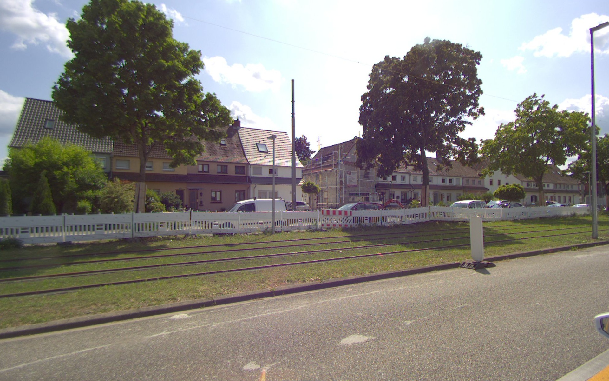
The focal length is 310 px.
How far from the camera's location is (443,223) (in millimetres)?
19548

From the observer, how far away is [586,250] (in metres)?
9.65

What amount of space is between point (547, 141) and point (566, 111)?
9.23ft

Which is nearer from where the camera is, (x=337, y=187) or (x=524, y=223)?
(x=524, y=223)

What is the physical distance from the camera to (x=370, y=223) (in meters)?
18.1

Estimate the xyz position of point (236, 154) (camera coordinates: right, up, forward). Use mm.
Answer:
(-7716, 4000, 34301)

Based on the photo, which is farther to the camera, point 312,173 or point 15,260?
point 312,173

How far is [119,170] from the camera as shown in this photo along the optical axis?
91.5 ft

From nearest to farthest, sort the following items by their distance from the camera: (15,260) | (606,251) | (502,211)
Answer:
(15,260), (606,251), (502,211)

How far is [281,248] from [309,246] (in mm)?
990

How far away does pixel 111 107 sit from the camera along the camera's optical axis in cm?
1113

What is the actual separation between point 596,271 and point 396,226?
444 inches

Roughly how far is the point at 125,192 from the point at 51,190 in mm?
6470

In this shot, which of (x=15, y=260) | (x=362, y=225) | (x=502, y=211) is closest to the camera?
(x=15, y=260)

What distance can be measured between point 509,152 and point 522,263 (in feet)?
81.1

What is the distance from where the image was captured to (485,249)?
946 centimetres

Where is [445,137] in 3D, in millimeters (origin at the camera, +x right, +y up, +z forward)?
(10488, 4026, 23569)

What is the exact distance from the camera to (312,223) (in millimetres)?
16537

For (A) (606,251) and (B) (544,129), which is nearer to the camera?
(A) (606,251)

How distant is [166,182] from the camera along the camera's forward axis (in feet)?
97.6

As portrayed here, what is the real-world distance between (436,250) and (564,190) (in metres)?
81.6

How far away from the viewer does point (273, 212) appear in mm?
15358

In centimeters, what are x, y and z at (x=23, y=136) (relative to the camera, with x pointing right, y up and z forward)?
(-2308, 442, 2549)
